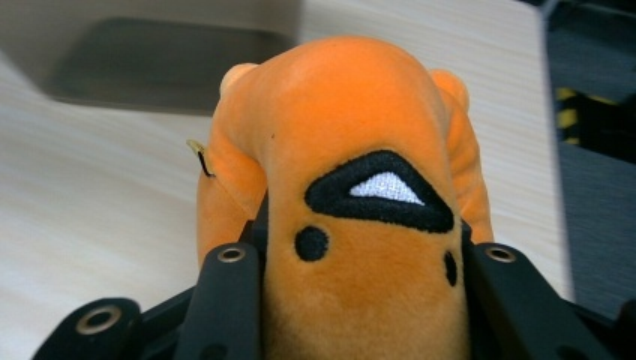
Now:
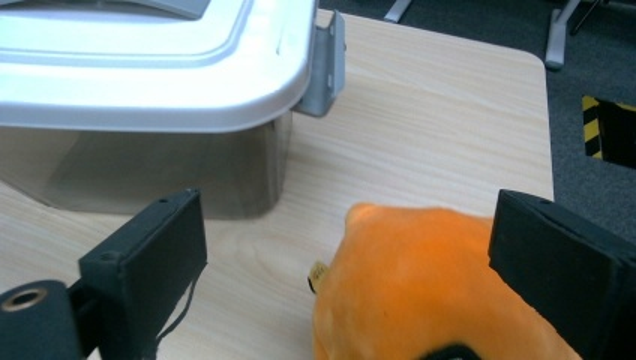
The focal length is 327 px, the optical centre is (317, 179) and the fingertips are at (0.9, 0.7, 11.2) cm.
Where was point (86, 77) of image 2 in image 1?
out of view
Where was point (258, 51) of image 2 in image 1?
out of view
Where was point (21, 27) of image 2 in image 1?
out of view
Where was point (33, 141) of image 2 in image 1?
out of view
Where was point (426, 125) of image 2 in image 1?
[428, 53]
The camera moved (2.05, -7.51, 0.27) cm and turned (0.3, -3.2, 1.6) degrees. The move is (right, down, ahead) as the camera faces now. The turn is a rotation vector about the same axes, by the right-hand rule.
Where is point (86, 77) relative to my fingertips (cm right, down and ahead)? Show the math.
In image 1: out of view, so can't triangulate
Estimated depth ~ 14.4 cm
Right of the camera ~ -10.3 cm
Down from the camera ~ -4.6 cm
Offset = (right, down, depth) - fingertips = (-10.3, -4.6, 14.4) - (0.9, 0.7, 11.2) = (-11.2, -5.3, 3.2) cm
Between the fingers? no
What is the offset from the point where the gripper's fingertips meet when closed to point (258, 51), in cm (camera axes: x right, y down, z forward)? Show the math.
In image 1: out of view, so can't triangulate
Estimated depth ~ 15.7 cm
Right of the camera = (x - centre x) * depth / focal length = (258 - 317) * 15.7 / 327 = -2.8 cm
Down from the camera = (y - centre y) * depth / focal length = (51 - 179) * 15.7 / 327 = -6.1 cm
Offset = (right, down, depth) - fingertips = (-2.8, -6.1, 15.7) - (0.9, 0.7, 11.2) = (-3.7, -6.8, 4.5) cm
Between the fingers? no
